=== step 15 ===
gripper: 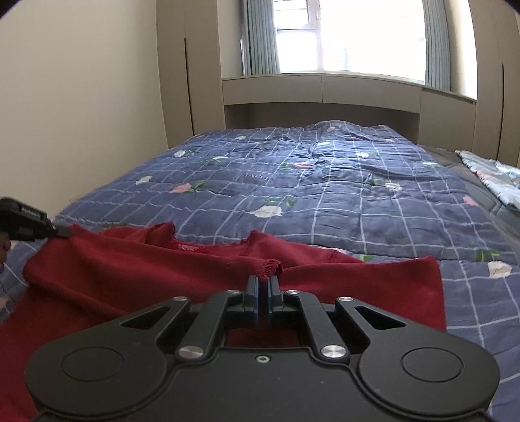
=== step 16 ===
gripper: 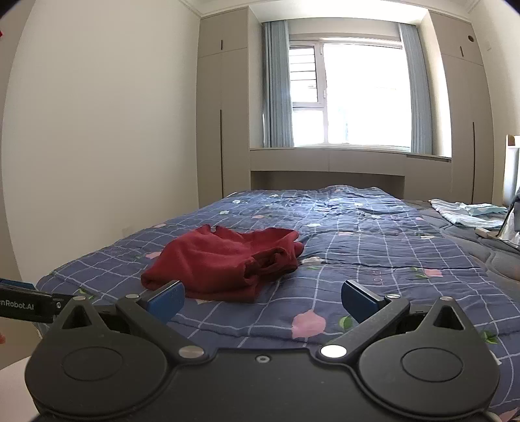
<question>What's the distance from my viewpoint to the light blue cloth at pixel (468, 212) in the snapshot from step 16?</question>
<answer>~0.93 meters</answer>
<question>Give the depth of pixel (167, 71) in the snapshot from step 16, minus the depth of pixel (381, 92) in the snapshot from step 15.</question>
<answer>0.39 meters</answer>
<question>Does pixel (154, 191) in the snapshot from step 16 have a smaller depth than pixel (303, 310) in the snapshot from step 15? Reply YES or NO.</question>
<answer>NO</answer>
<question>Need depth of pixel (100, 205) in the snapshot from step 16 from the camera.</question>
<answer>~1.24 meters</answer>
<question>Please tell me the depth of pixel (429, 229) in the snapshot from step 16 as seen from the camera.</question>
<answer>~0.64 meters</answer>
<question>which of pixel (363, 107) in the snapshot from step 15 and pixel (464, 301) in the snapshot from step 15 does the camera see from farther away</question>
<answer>pixel (363, 107) in the snapshot from step 15</answer>
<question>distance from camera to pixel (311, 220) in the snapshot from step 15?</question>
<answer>~0.34 meters</answer>
